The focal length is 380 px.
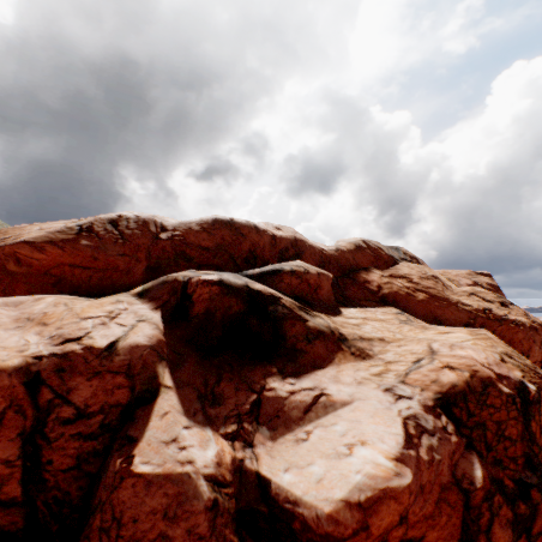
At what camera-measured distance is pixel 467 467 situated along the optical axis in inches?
518

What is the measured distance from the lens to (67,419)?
13902 mm

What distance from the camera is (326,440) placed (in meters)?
13.6

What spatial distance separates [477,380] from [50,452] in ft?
55.0

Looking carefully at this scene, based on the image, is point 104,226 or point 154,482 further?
point 104,226

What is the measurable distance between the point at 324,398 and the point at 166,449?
21.5ft

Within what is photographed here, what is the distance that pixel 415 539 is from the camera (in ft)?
37.5

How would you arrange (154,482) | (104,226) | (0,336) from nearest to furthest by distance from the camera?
(154,482), (0,336), (104,226)

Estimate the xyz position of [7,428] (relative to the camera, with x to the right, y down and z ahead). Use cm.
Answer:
(-907, 549, 1324)

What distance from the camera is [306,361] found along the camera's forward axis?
1822 cm

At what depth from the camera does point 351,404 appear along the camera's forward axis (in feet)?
50.3

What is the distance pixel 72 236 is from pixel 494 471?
2447 centimetres

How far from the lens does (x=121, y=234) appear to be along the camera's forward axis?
2501 cm

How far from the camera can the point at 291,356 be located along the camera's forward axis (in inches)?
722

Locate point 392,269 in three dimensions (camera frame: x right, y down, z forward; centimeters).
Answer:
(1031, -5, 3211)

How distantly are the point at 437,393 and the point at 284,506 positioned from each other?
7.73 metres

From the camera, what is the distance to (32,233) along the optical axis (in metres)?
24.1

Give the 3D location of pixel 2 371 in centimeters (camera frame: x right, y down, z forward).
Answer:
(-943, 358, 1364)

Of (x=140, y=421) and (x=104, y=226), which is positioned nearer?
(x=140, y=421)

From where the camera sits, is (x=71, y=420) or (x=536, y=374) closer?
(x=71, y=420)

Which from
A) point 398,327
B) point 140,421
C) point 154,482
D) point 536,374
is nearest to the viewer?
point 154,482

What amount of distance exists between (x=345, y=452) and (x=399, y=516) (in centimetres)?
240

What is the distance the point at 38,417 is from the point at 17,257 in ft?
40.0
